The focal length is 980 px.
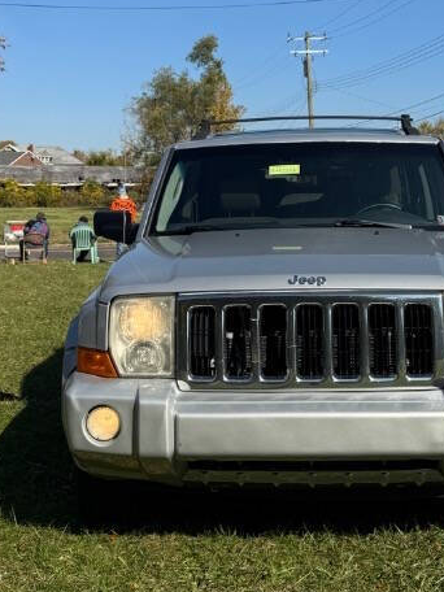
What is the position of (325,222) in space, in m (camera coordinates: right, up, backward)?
(0.49, 0.35, -4.63)

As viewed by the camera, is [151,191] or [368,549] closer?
[368,549]

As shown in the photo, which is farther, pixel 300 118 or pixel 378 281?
pixel 300 118

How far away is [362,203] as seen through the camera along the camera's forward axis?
4.93 meters

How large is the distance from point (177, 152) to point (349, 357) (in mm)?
2039

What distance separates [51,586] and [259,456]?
911 millimetres

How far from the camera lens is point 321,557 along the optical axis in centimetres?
394

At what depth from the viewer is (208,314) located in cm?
371

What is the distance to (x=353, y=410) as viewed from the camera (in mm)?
3520

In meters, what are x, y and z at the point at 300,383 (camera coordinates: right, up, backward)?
(0.29, -0.32, -3.65)

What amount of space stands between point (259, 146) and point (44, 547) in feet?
7.48

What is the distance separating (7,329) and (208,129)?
434 centimetres

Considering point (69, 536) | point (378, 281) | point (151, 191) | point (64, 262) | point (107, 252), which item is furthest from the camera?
point (107, 252)

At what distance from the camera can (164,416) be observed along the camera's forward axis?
142 inches

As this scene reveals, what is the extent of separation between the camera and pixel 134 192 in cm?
6962

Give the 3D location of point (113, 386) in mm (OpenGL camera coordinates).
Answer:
(-401, -330, -3734)

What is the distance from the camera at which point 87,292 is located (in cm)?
1296

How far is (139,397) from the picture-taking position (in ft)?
12.0

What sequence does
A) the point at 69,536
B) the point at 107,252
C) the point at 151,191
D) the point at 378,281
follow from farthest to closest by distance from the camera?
the point at 107,252, the point at 151,191, the point at 69,536, the point at 378,281

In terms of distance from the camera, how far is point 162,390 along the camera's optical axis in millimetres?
3674

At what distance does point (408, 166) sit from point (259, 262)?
156 cm

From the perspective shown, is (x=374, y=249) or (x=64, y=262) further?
(x=64, y=262)

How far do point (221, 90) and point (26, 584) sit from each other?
68670 millimetres
